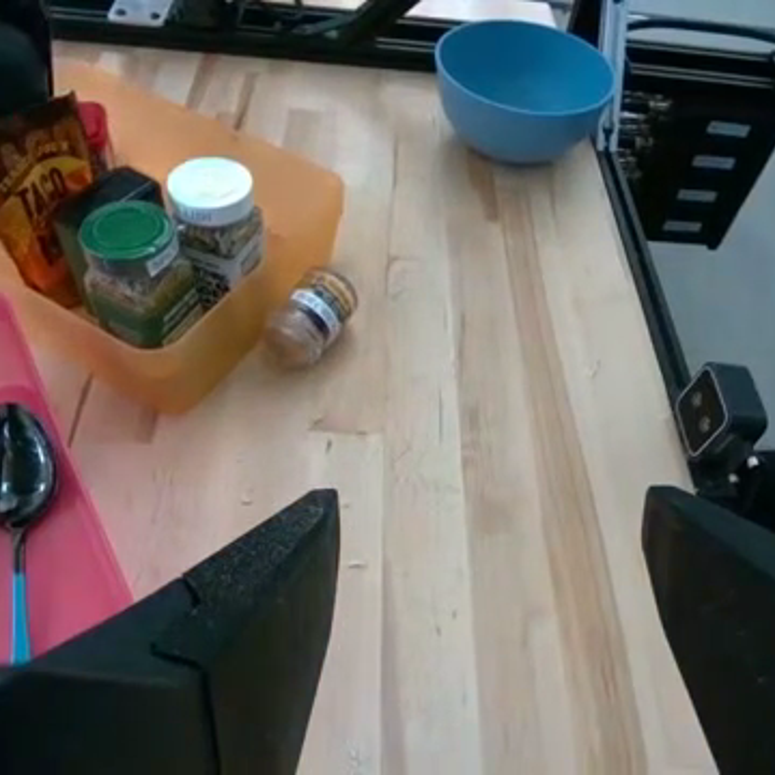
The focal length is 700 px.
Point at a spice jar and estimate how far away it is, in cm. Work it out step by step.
Position in the image: (304, 330)
Opposite edges: (279, 360), (343, 278)
Apparent size = sqrt((343 - 279)^2 + (360 - 278)^2) = 104 px
Actual size: about 6.4 cm
Depth = focal length * actual size / apparent size = 700 * 6.4 / 104 = 43.1 cm
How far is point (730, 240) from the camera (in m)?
1.95
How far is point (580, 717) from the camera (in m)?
0.33
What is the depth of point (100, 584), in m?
0.34
